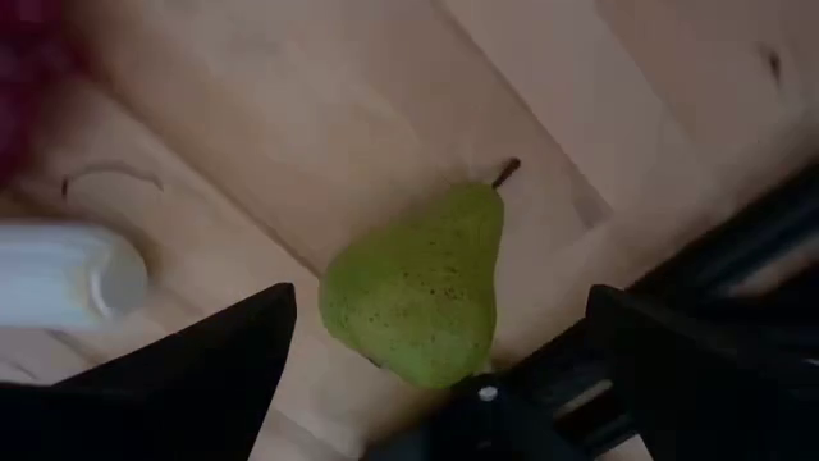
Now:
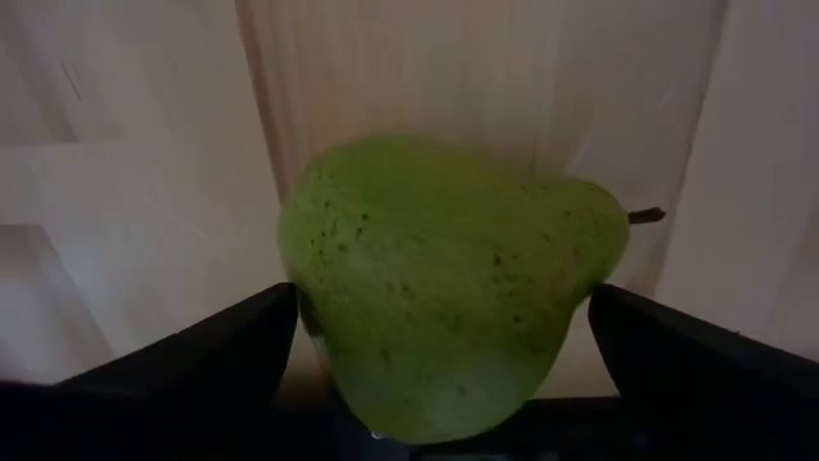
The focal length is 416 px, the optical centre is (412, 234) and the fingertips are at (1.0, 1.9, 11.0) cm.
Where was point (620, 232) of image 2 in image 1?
[491, 200]
